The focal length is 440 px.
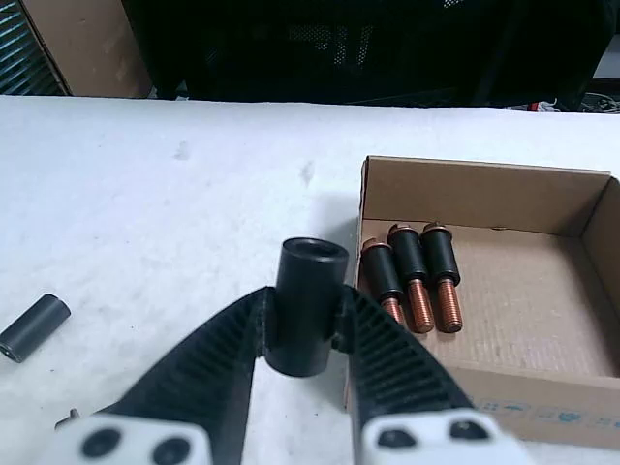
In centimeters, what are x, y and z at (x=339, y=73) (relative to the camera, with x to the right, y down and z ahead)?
(2.8, -21.0, 57.4)

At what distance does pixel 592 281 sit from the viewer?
263mm

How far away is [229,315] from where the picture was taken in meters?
0.118

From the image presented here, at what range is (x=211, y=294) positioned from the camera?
256 millimetres

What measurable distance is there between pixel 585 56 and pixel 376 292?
47.6 centimetres

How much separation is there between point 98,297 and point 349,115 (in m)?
0.271

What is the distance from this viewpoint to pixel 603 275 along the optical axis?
0.261 m

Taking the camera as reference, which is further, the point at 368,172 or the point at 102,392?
the point at 368,172

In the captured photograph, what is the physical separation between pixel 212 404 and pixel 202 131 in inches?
13.65

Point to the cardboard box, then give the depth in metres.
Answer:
(464, 194), 0.282 metres

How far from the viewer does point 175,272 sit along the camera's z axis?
0.886 feet

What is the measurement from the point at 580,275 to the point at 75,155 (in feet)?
1.278

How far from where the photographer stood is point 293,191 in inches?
13.02

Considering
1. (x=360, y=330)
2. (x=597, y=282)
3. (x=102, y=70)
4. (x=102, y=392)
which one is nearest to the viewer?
(x=360, y=330)

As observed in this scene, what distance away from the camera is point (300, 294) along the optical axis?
0.414ft

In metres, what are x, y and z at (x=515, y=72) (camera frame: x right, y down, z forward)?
(0.260, -0.212, 0.578)

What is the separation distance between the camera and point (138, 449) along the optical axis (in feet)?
0.234

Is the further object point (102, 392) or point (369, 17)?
point (369, 17)

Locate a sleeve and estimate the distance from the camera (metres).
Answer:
(312, 277), 0.124 metres
